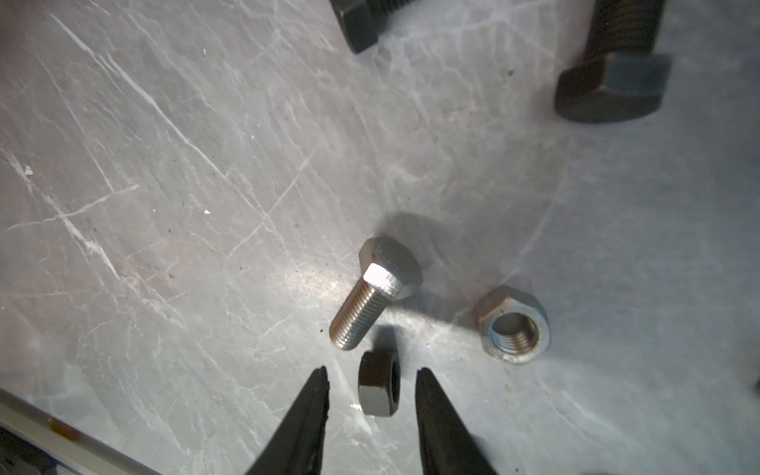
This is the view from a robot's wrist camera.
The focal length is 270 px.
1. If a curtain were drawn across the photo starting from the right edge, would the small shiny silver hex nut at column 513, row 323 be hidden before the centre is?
Yes
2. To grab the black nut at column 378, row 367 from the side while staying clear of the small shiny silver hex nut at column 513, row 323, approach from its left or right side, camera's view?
Left
